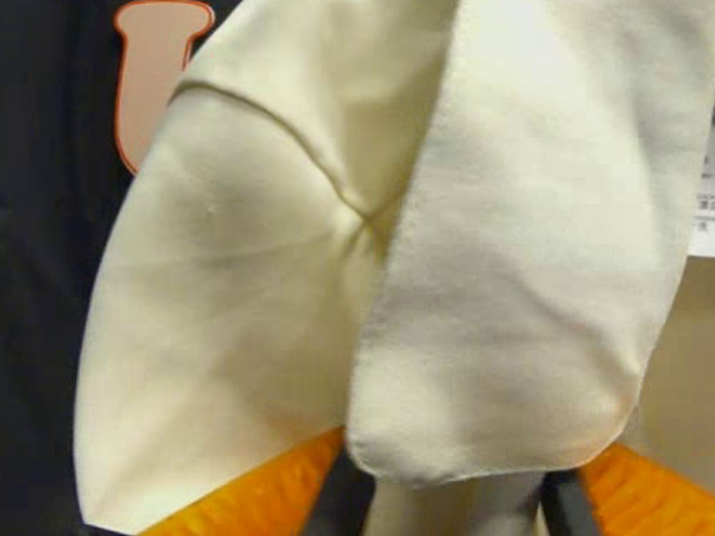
- I want to know how far pixel (282,337) is from the camera. (in mm)
- 139 millimeters.
- how far away is pixel (656,185) from the camera in this shot
(in mm)
- 80 millimeters.
- Looking at this photo, what's the depth of pixel (233,203)? (in mm)
- 132 millimeters.
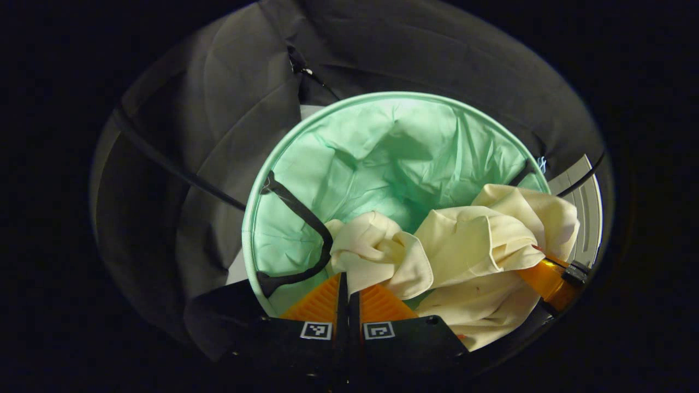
- I want to know how far pixel (222,144) is from the camera. (in mm)
- 442 millimeters.
- how far away is pixel (200,221) from the camera in this shot
(in mm)
- 419 millimeters.
- Looking at this photo, what's the depth of pixel (364,162)? (in mm)
- 289 millimeters.
